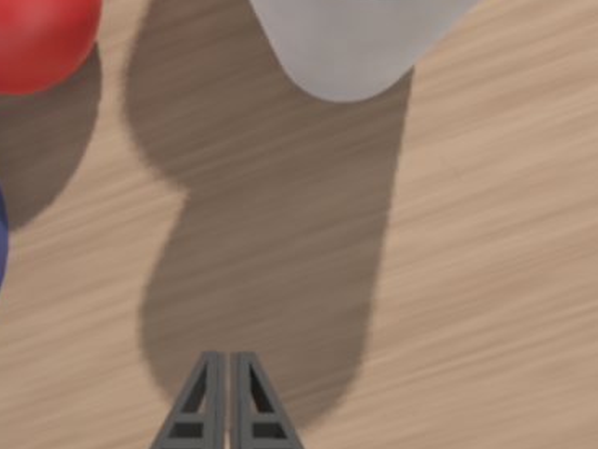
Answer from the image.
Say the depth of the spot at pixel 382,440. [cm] Approximately 17 cm.
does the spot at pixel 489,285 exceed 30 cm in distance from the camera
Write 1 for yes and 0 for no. 0
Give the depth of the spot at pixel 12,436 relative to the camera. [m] Its depth is about 0.18 m.
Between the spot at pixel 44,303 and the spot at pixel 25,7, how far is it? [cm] Around 10 cm.
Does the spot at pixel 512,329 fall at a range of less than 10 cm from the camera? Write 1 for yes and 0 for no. 0
